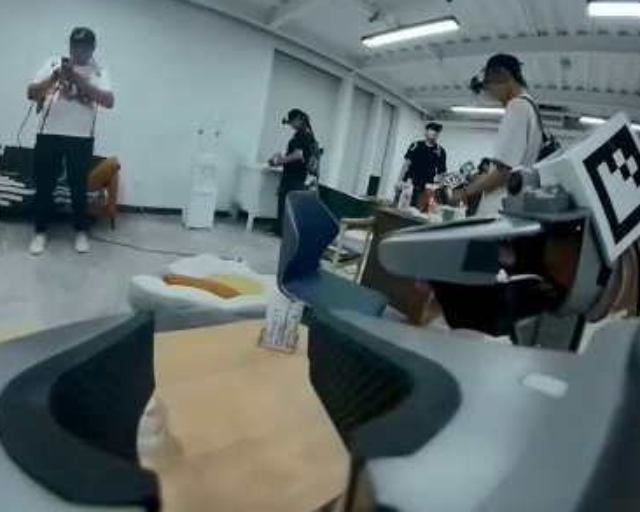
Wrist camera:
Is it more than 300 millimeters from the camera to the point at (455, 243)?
no

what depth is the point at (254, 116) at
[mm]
approximately 3156 millimeters

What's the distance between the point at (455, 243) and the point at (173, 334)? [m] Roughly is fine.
approximately 0.67 meters

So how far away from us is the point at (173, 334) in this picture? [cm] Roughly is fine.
approximately 62 centimeters

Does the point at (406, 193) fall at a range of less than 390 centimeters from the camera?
yes

